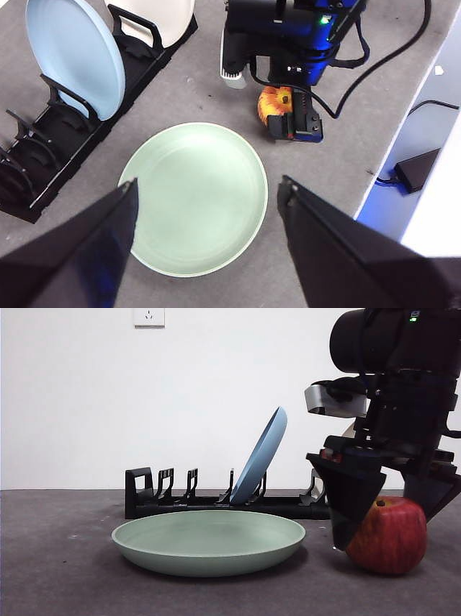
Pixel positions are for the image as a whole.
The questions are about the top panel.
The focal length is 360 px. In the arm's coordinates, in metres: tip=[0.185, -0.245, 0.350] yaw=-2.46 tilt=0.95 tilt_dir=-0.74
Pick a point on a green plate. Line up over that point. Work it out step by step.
Green plate: pixel (196, 199)
Spot straight below the gripper: (274, 301)
Error right in the image ≈ -0.088 m
Error up in the image ≈ 0.122 m
Image right, in the arm's axes = (cos(yaw), sin(yaw)) = (cos(-2.46), sin(-2.46)) = (-0.777, -0.630)
Image up, in the arm's axes = (-sin(yaw), cos(yaw)) = (0.630, -0.777)
Move = error right × image right + error up × image up = -0.088 × (-0.777, -0.630) + 0.122 × (0.630, -0.777) = (0.145, -0.039) m
Goal = tip + move = (0.185, -0.245) + (0.145, -0.039) = (0.330, -0.284) m
Length of the move = √(0.145² + (-0.039)²) = 0.150 m
Already lined up (within 0.02 m)? 0.150 ≥ 0.02, so no
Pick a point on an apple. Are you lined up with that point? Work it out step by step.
Apple: pixel (272, 100)
Spot straight below the gripper: (274, 301)
Error right in the image ≈ 0.027 m
Error up in the image ≈ 0.220 m
Image right, in the arm's axes = (cos(yaw), sin(yaw)) = (cos(-2.46), sin(-2.46)) = (-0.777, -0.630)
Image up, in the arm's axes = (-sin(yaw), cos(yaw)) = (0.630, -0.777)
Move = error right × image right + error up × image up = 0.027 × (-0.777, -0.630) + 0.220 × (0.630, -0.777) = (0.118, -0.188) m
Goal = tip + move = (0.185, -0.245) + (0.118, -0.188) = (0.303, -0.433) m
Length of the move = √(0.118² + (-0.188)²) = 0.222 m
Lined up (within 0.02 m)? 0.222 ≥ 0.02, so no
